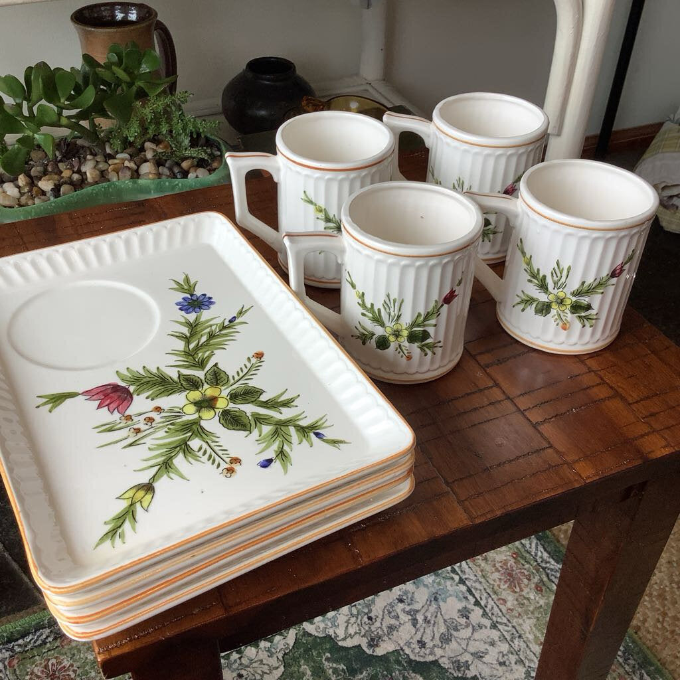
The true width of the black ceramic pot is 78 mm.
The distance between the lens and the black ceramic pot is 1087 mm.
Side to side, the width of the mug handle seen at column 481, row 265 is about 26 mm.
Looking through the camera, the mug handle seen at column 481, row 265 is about 655 mm away.
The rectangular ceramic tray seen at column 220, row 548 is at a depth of 516 mm.
